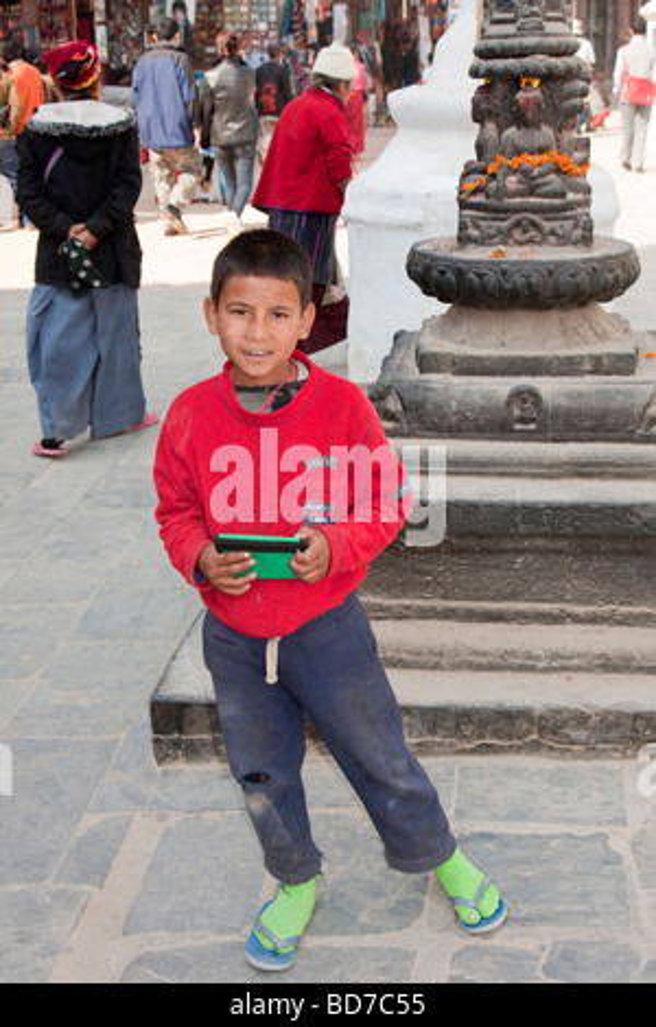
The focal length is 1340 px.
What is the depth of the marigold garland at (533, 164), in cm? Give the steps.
Edges: (459, 188), (590, 163)
Actual span ≈ 36.4 cm
Apparent span = √((590 - 459)² + (188 - 163)²) = 133 px
Depth = focal length × actual span / apparent span = 1340 × 36.4 / 133 = 366.7 cm
